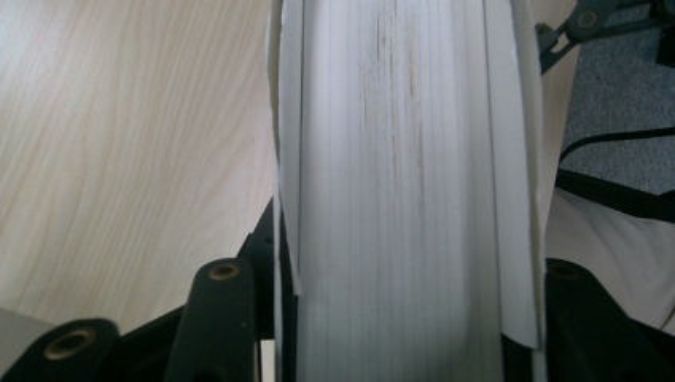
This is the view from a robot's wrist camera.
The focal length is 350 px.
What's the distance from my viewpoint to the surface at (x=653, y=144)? 104.0 centimeters
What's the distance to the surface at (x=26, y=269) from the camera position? 26.3 centimeters
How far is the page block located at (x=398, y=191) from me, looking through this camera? 6.6 centimeters
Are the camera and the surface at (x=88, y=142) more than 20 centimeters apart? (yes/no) yes
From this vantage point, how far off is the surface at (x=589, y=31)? 12.0 centimeters
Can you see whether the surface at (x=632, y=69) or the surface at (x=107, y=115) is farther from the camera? the surface at (x=632, y=69)
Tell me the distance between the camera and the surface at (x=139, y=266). 26.3 centimeters
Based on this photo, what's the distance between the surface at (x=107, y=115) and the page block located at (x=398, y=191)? 30.1 centimeters
